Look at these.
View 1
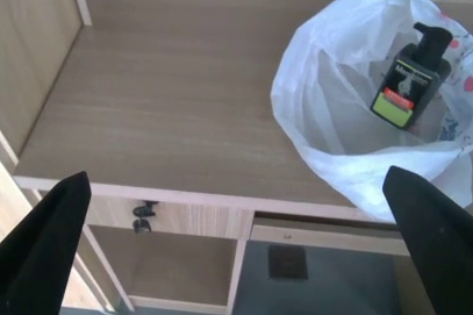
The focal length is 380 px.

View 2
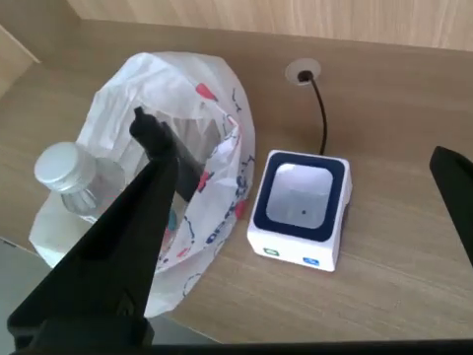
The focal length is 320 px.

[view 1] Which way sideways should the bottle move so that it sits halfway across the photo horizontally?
Left
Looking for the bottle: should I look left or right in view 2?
Left
